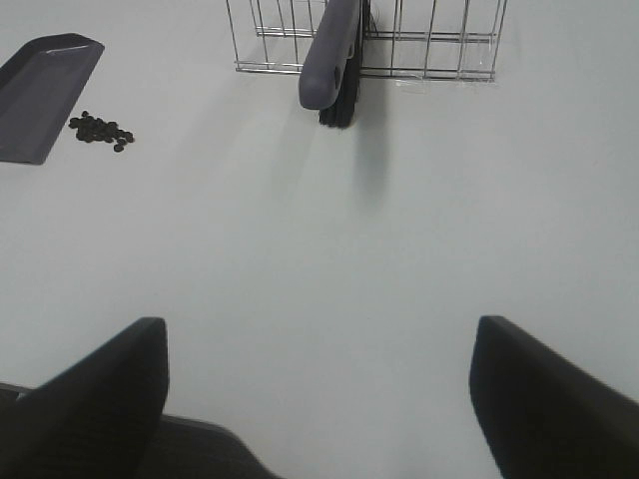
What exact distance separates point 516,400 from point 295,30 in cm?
60.1

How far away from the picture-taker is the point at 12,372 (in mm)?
374

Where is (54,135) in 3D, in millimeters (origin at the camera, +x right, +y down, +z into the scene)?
(-286, -94, 545)

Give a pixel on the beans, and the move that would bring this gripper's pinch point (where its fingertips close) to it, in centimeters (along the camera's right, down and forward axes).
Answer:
(100, 129), offset (-23.7, -13.2, 42.4)

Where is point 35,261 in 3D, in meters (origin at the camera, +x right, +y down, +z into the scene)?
(-0.247, 0.034, 0.438)

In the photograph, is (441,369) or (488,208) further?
(488,208)

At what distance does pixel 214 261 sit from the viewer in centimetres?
42.5

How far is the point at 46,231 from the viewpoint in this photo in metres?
0.460

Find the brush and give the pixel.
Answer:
[330,55]

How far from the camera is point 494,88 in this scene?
0.552m

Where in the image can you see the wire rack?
(430,44)

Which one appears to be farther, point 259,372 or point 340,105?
point 340,105

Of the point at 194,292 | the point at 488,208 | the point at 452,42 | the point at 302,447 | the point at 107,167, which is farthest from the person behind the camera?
the point at 452,42

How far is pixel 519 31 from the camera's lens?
24.30 inches

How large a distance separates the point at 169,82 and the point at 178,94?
0.028m

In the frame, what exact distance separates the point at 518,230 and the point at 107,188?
0.383m

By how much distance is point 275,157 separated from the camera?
50.3 centimetres

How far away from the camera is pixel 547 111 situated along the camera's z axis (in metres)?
0.522

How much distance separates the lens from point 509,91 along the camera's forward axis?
1.793 feet

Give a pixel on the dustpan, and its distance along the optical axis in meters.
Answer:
[44,94], 0.593 meters

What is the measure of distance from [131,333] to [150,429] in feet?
0.072
